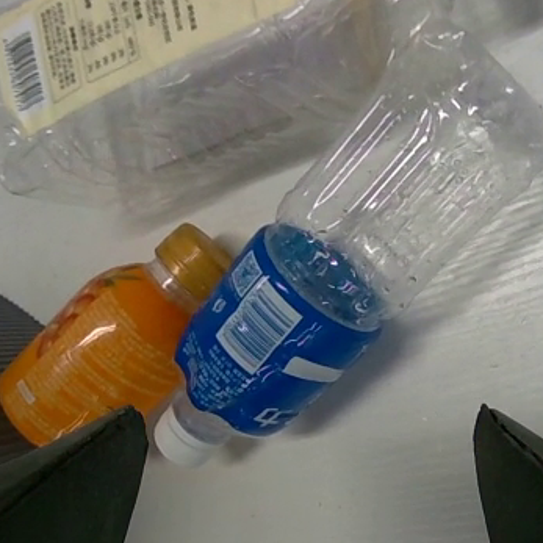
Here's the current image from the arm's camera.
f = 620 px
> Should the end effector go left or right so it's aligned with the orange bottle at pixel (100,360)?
left
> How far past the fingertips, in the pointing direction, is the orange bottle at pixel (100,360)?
approx. 0.084 m
